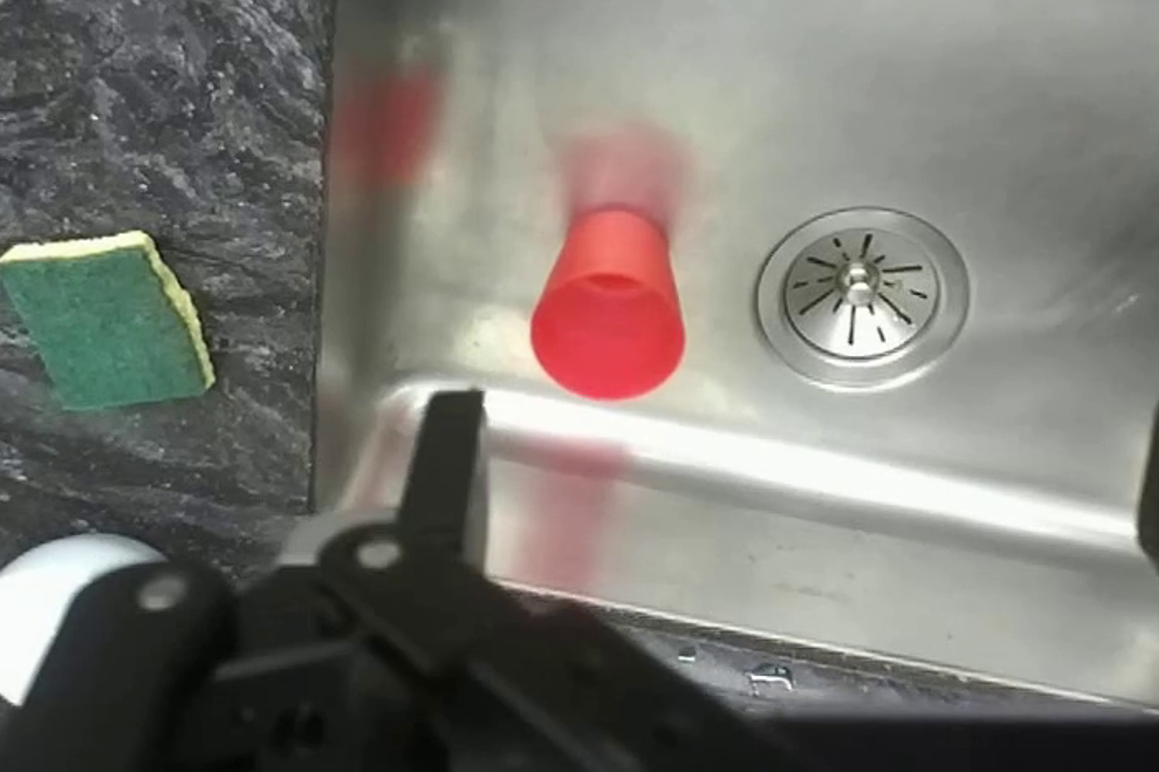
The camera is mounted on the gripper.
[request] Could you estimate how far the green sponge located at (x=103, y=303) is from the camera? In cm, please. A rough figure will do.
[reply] 52 centimetres
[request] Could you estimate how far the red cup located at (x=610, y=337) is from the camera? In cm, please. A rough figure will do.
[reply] 60 centimetres
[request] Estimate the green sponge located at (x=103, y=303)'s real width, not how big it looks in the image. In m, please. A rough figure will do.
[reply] 0.08 metres
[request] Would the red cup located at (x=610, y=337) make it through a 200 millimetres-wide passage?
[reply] Yes
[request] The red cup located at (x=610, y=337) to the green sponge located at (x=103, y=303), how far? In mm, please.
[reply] 233 millimetres
